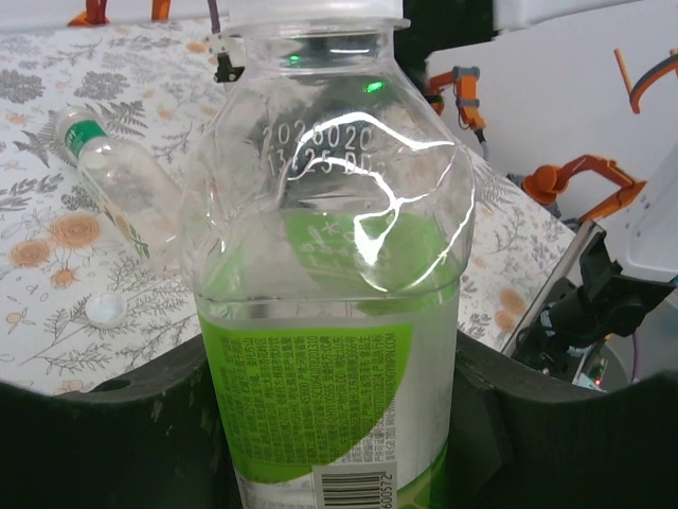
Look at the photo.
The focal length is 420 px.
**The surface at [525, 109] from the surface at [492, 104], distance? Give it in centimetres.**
6.2 cm

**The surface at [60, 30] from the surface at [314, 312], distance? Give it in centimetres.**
69.9 cm

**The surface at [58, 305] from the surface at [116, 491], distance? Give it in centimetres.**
35.0 cm

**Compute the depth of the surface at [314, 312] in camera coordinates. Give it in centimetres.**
6.7 cm

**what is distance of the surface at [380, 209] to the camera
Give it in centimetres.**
6.9 cm

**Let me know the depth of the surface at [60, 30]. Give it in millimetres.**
565 mm

